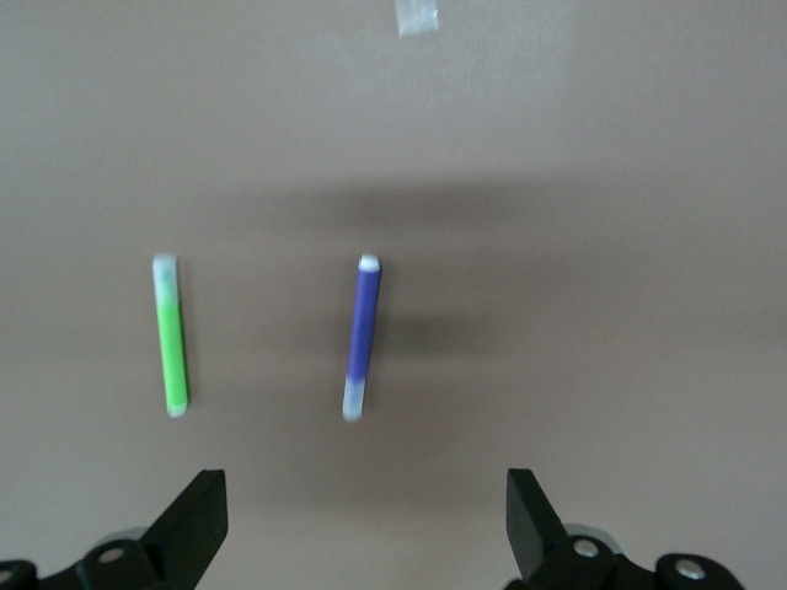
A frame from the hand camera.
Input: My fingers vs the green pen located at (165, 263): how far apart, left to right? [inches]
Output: Approximately 6.3 inches to the left.
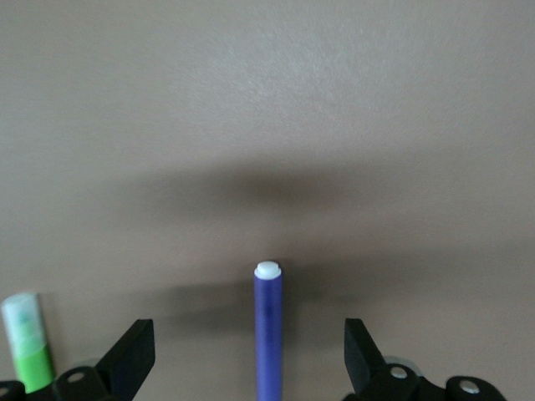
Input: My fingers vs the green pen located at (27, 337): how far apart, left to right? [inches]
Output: Approximately 5.5 inches to the left.
